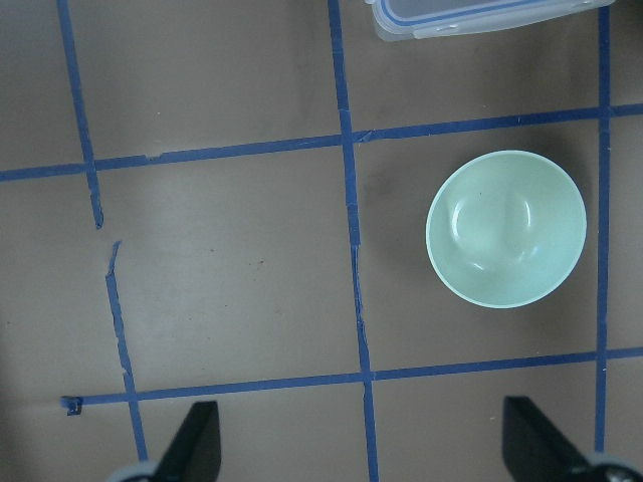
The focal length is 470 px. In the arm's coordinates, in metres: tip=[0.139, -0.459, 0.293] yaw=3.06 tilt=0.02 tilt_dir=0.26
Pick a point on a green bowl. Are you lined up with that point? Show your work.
Green bowl: pixel (507, 221)
Where the gripper would land: (342, 263)
Gap right in the image ~ 0.157 m
Gap up in the image ~ 0.040 m
Image right, in the arm's axes = (cos(yaw), sin(yaw)) = (cos(3.06), sin(3.06)) = (-0.997, 0.082)
Image up, in the arm's axes = (-sin(yaw), cos(yaw)) = (-0.082, -0.997)
Move = gap right * image right + gap up * image up = 0.157 * (-0.997, 0.082) + 0.040 * (-0.082, -0.997) = (-0.160, -0.027) m
Target = tip + move = (0.139, -0.459) + (-0.160, -0.027) = (-0.021, -0.486) m
Length of the move = sqrt((-0.160)**2 + (-0.027)**2) = 0.162 m
Lined up (within 0.02 m)? 0.162 >= 0.02, so no
